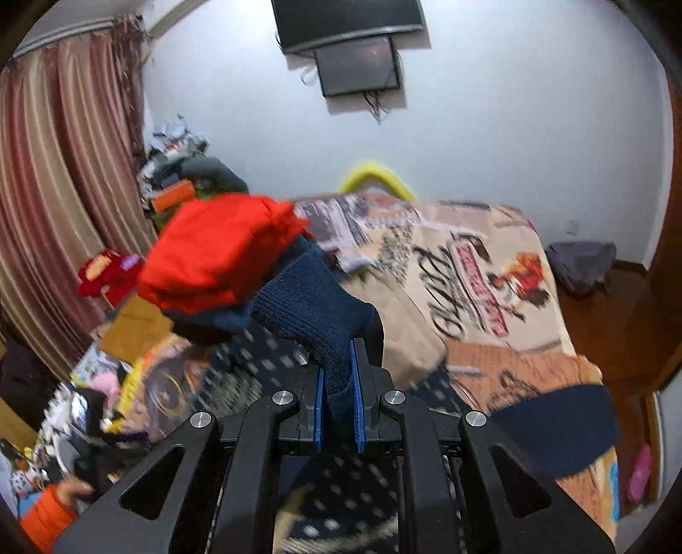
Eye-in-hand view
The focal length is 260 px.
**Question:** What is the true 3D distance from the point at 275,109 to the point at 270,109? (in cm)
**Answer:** 3.9

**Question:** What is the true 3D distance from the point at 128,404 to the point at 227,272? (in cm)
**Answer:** 39.7

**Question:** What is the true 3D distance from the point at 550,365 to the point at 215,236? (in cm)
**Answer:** 53.5

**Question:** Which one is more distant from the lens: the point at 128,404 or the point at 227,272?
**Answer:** point at 128,404

